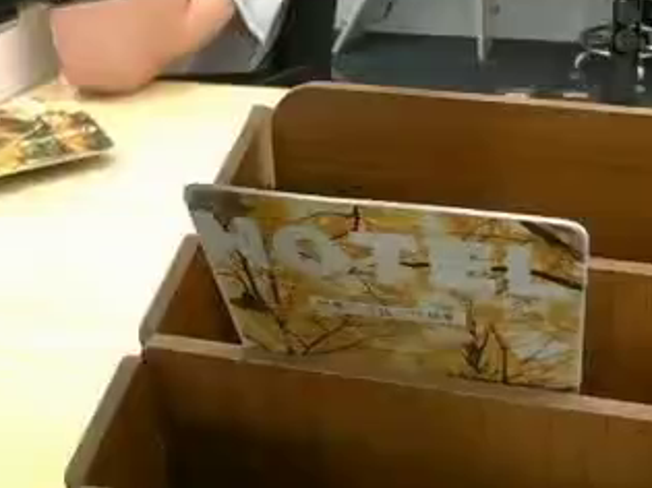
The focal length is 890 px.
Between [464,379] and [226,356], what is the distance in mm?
35

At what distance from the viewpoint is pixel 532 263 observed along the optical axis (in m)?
0.103

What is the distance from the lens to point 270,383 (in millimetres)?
134

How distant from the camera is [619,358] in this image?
0.135 metres

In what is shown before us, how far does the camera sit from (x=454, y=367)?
124 millimetres

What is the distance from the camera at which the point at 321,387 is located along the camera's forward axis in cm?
13.1

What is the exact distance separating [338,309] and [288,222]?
17 millimetres

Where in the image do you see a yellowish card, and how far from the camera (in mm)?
(390, 284), 113 mm

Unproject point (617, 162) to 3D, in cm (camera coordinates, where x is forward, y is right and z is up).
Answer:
(14.6, 5.0, 1.4)

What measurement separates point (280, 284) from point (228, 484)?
0.142 ft

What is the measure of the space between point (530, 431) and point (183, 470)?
0.058 m

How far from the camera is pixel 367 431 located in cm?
13.2

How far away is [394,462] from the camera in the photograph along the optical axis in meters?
0.133

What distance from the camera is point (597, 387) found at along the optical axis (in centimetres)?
13.8

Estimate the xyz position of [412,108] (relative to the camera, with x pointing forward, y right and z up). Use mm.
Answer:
(155, 16, 24)
